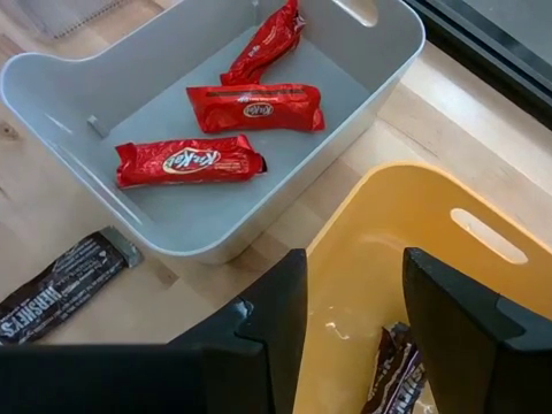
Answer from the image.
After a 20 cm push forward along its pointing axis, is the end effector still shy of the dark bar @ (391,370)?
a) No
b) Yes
a)
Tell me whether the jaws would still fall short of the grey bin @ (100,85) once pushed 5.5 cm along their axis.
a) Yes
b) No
a)
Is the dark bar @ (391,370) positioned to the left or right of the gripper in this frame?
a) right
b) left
a)
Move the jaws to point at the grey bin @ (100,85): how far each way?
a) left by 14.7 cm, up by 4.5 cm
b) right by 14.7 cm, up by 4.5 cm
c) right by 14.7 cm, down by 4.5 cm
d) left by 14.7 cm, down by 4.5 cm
a)
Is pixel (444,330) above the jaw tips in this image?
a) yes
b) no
b)
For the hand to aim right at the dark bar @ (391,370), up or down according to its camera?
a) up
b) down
b)
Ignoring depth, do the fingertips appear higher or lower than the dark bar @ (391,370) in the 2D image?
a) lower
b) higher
b)
